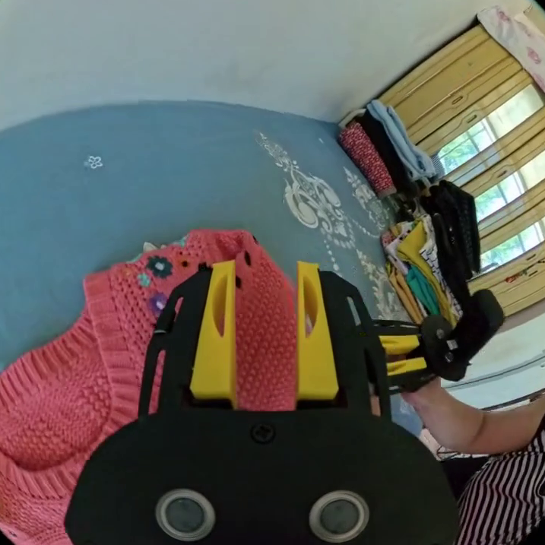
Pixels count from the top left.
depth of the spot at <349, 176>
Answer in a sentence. I'd estimate 0.664 m.
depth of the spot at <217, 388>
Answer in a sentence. I'd estimate 0.062 m.
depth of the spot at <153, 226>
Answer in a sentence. I'd estimate 0.189 m.
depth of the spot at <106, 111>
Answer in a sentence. I'd estimate 0.188 m.
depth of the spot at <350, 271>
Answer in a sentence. I'd estimate 0.396 m.
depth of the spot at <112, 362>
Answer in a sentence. I'd estimate 0.119 m.
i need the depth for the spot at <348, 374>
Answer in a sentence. I'd say 0.067 m.
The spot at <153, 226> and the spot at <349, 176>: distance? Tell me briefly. roughly 0.672 m
